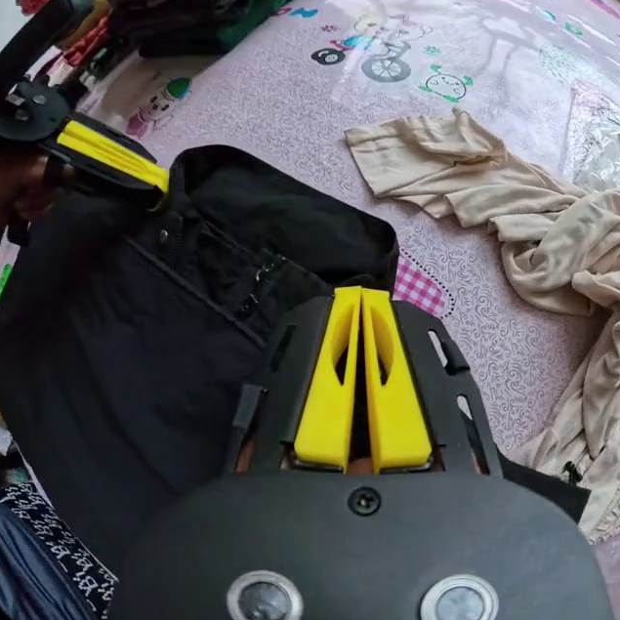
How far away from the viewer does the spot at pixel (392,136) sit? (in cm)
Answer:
32.5cm
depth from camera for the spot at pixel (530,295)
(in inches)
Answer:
10.1in
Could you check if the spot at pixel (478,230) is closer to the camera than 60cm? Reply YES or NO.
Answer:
YES
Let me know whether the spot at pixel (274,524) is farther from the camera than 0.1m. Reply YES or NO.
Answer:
NO
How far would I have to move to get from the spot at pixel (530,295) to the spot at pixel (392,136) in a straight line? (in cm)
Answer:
28.7cm
